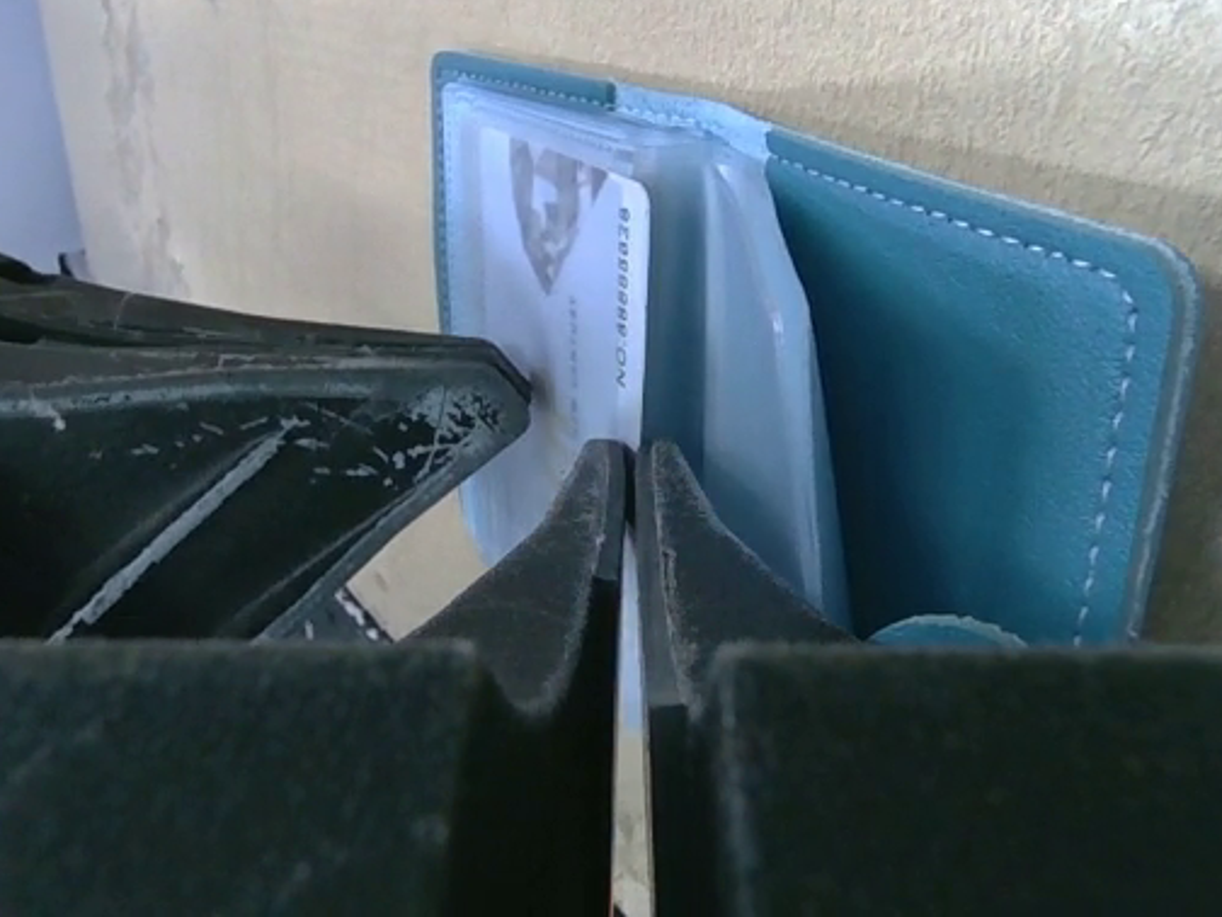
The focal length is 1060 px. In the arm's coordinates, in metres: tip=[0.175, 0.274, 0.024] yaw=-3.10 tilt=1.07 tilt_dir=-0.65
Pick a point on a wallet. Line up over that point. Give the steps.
Wallet: pixel (1004, 316)
Where the gripper would land: (722, 434)
Offset right in the image ≈ 0.049 m
Offset up in the image ≈ 0.030 m
Image right, in the arm's axes = (cos(yaw), sin(yaw)) = (cos(-3.10), sin(-3.10)) = (-0.999, -0.042)
Image up, in the arm's axes = (-sin(yaw), cos(yaw)) = (0.042, -0.999)
Move = offset right × image right + offset up × image up = 0.049 × (-0.999, -0.042) + 0.030 × (0.042, -0.999) = (-0.048, -0.032) m
Goal = tip + move = (0.175, 0.274) + (-0.048, -0.032) = (0.127, 0.242) m
Length of the move = √((-0.048)² + (-0.032)²) = 0.058 m
Lined up before the move (within 0.02 m)? 0.058 ≥ 0.02, so no
